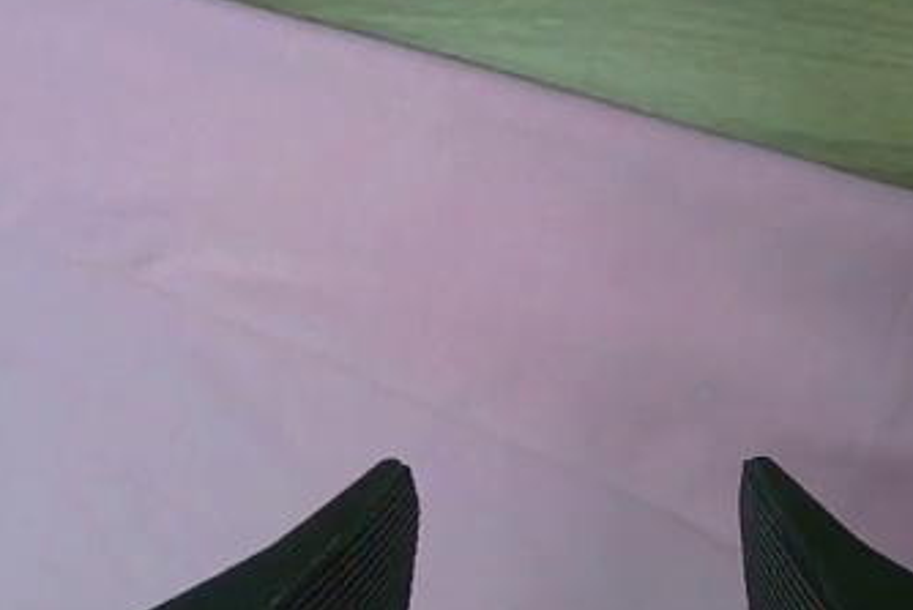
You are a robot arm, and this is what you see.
The distance from the gripper fingertips to the cloth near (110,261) is what? Use centimeters. Answer: roughly 18.1 cm
